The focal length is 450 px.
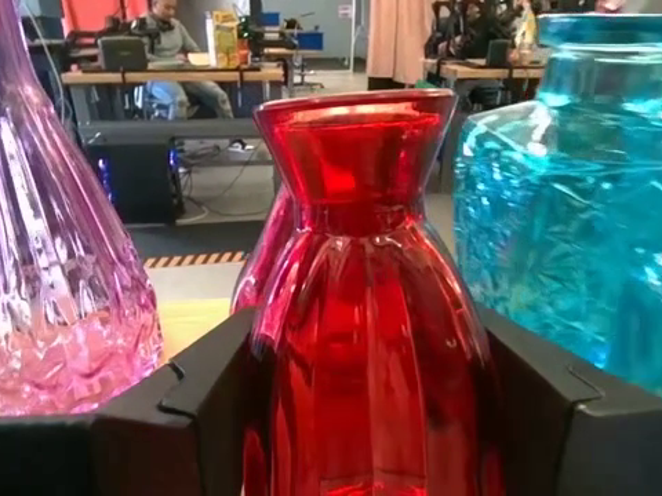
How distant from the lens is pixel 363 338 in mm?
74

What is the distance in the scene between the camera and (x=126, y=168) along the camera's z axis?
258.8 cm

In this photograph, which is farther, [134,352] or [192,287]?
[192,287]

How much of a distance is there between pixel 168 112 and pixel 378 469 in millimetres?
3483

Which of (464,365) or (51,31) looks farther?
(51,31)

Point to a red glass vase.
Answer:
(356,277)

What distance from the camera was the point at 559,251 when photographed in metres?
0.14

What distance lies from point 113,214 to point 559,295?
0.16 metres

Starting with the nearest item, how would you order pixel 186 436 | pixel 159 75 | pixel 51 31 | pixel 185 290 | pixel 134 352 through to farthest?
pixel 186 436 → pixel 134 352 → pixel 185 290 → pixel 159 75 → pixel 51 31

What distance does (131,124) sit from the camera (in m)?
2.71

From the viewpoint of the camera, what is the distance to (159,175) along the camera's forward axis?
103.51 inches

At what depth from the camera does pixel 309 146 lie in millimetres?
75

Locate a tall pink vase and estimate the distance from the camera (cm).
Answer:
(33, 234), 13.1 cm

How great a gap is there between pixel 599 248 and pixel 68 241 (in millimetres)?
163

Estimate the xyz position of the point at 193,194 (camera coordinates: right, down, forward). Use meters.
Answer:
(-0.959, -0.371, 3.088)

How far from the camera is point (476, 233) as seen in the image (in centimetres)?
16.6

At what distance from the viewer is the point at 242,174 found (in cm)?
347.3

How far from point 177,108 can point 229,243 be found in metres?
1.35

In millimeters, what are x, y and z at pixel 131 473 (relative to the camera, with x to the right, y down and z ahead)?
(-20, 23, 44)

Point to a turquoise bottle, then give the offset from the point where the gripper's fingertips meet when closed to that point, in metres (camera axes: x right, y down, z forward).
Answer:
(597,207), offset (0.069, -0.030, 0.020)
